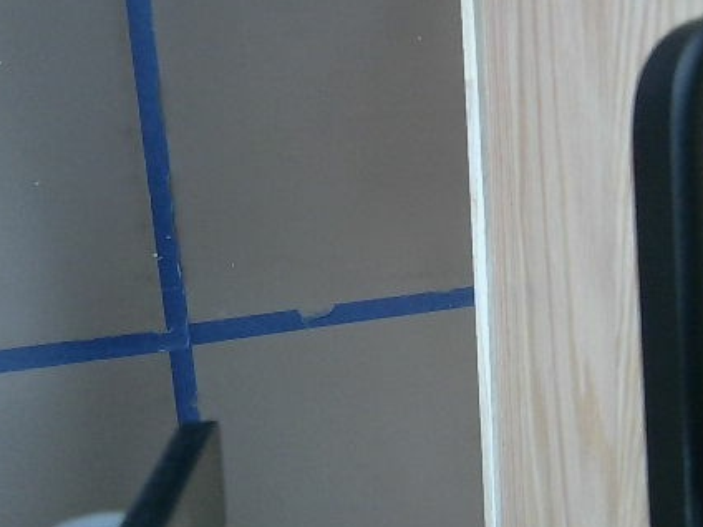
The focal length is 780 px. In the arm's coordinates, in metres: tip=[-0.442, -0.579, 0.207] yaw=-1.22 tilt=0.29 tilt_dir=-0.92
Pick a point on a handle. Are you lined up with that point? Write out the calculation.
Handle: pixel (673, 357)
Spot straight below the gripper: (310, 289)
Error right in the image ≈ 0.028 m
Error up in the image ≈ 0.025 m, after correcting for the viewing angle (in raw pixels, the point is below the landing spot)
Image right, in the arm's axes = (cos(yaw), sin(yaw)) = (cos(-1.22), sin(-1.22)) = (0.344, -0.939)
Image up, in the arm's axes = (-sin(yaw), cos(yaw)) = (0.939, 0.344)
Move = error right * image right + error up * image up = 0.028 * (0.344, -0.939) + 0.025 * (0.939, 0.344) = (0.033, -0.018) m
New position = tip + move = (-0.442, -0.579) + (0.033, -0.018) = (-0.409, -0.597) m
Length of the move = sqrt(0.033^2 + (-0.018)^2) = 0.038 m
Lined up (within 0.02 m)? 0.038 >= 0.02, so no
